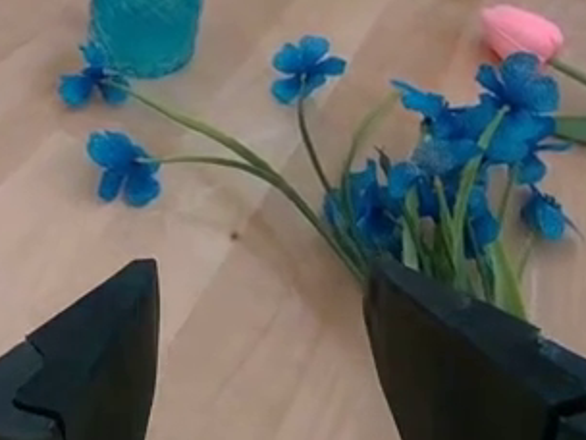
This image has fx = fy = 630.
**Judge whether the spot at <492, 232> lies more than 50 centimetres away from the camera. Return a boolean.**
false

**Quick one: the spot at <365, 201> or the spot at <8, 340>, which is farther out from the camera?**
the spot at <365, 201>

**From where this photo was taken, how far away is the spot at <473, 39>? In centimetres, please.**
38.9 centimetres

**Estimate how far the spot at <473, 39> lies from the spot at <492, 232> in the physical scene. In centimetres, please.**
17.6 centimetres

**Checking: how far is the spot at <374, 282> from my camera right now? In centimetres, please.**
10.4 centimetres

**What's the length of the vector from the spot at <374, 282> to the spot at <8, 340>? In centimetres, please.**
16.1 centimetres

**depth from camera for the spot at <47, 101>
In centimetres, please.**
27.9 centimetres

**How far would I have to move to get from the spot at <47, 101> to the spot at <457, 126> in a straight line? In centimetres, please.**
18.2 centimetres

